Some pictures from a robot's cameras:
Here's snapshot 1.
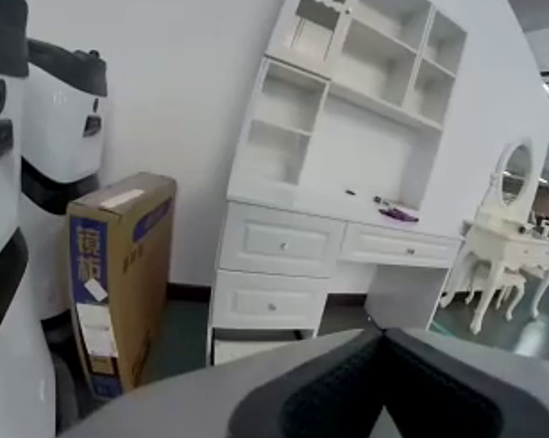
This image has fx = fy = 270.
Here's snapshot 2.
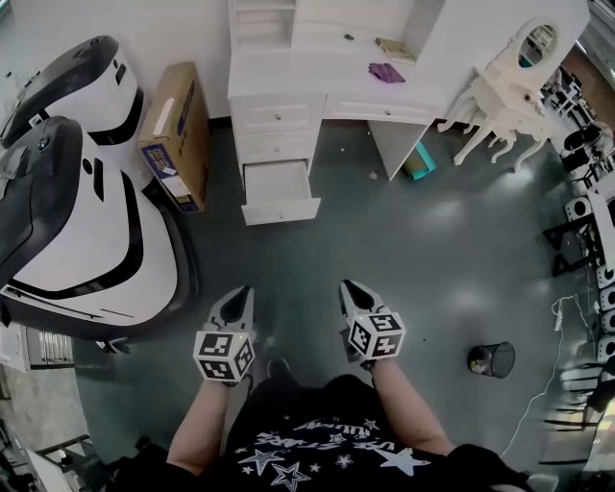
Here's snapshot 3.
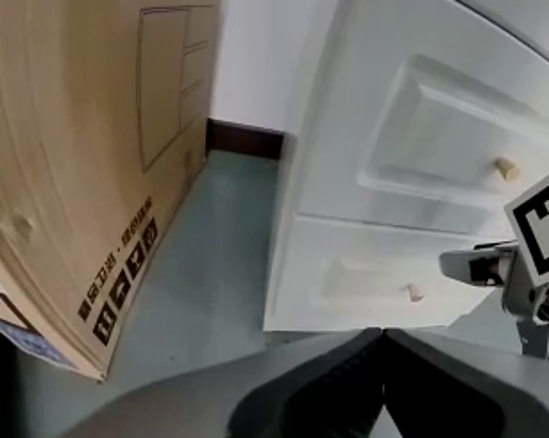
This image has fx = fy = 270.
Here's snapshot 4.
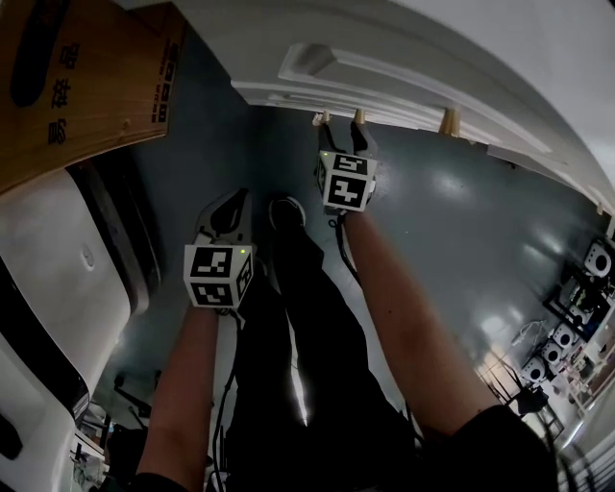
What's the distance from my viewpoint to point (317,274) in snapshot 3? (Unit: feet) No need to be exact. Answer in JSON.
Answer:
{"estimate_ft": 1}
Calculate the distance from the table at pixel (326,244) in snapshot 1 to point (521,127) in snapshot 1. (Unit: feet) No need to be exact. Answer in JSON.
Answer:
{"estimate_ft": 7}
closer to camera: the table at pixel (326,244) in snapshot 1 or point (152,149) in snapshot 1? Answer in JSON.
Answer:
{"estimate": "table at pixel (326,244) in snapshot 1"}
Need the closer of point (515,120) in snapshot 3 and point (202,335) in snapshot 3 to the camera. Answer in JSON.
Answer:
{"estimate": "point (515,120) in snapshot 3"}
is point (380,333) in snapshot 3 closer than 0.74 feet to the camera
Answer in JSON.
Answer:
{"estimate": true}
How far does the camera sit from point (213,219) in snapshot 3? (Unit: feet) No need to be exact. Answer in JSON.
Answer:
{"estimate_ft": 2}
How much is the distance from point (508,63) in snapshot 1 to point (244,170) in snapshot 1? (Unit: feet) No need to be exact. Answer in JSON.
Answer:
{"estimate_ft": 7}
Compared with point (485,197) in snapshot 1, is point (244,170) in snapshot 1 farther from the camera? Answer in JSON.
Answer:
{"estimate": false}
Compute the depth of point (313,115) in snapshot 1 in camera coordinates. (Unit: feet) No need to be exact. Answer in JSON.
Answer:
{"estimate_ft": 4}
